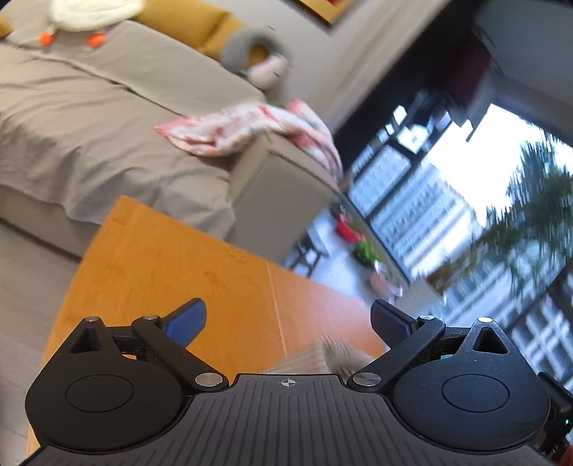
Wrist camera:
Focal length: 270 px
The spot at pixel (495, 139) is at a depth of 1.74 metres.
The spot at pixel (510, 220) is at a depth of 1.39 metres.
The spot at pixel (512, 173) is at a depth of 1.44 metres.
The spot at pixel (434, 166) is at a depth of 2.45 metres.
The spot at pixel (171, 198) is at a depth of 0.58 metres.
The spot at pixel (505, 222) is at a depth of 1.42 metres.
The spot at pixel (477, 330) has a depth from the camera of 0.07 metres.
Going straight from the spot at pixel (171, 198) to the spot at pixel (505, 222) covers 1.99 metres.
